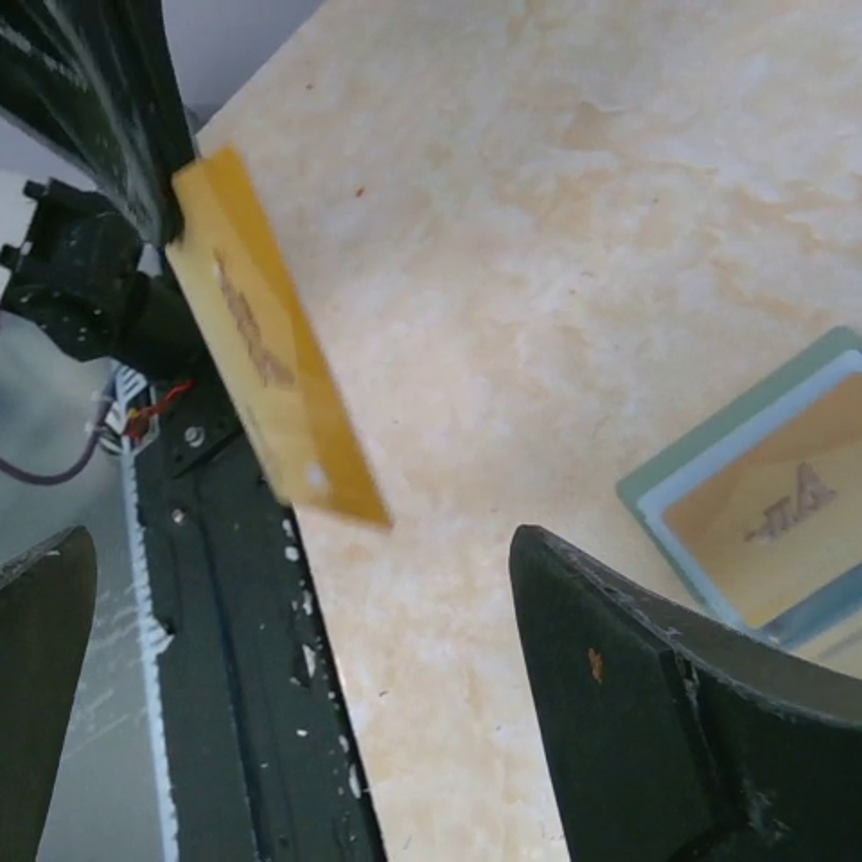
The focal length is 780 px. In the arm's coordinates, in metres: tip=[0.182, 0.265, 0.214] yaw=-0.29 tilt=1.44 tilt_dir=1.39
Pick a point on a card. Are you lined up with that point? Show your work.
Card: at (853, 471)
Where the gripper would land, going straight down: (644, 710)
Gap right in the image ≈ 0.090 m
Gap up in the image ≈ 0.065 m
Image right, in the arm's axes = (cos(yaw), sin(yaw)) = (cos(-0.29), sin(-0.29)) = (0.958, -0.286)
Image up, in the arm's axes = (-sin(yaw), cos(yaw)) = (0.286, 0.958)
Move = gap right × image right + gap up × image up = 0.090 × (0.958, -0.286) + 0.065 × (0.286, 0.958) = (0.105, 0.037) m
Goal = tip + move = (0.182, 0.265) + (0.105, 0.037) = (0.287, 0.302) m
Distance to move = √(0.105² + 0.037²) = 0.111 m
Lined up (within 0.02 m)? 0.111 ≥ 0.02, so no
